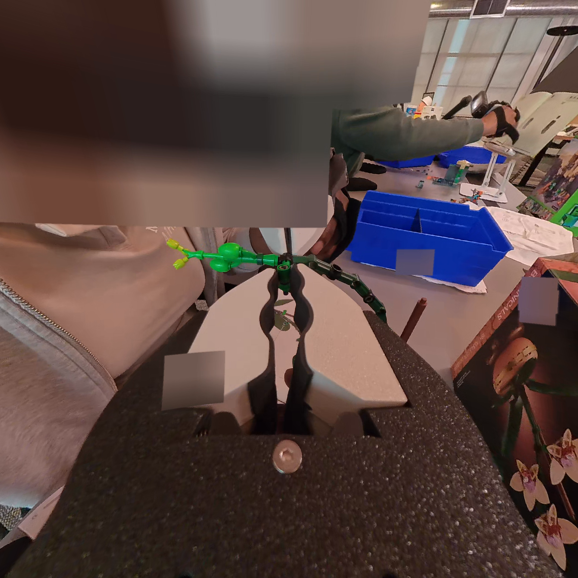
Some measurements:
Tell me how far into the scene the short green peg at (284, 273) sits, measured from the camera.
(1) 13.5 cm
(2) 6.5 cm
(1)
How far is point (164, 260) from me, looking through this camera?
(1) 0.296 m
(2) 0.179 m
(1)
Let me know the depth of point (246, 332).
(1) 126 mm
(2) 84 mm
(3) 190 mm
(2)
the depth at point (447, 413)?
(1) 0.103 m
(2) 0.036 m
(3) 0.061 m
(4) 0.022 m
(3)
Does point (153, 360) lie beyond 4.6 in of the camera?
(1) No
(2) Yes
(1)
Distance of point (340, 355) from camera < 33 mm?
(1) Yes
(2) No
(2)
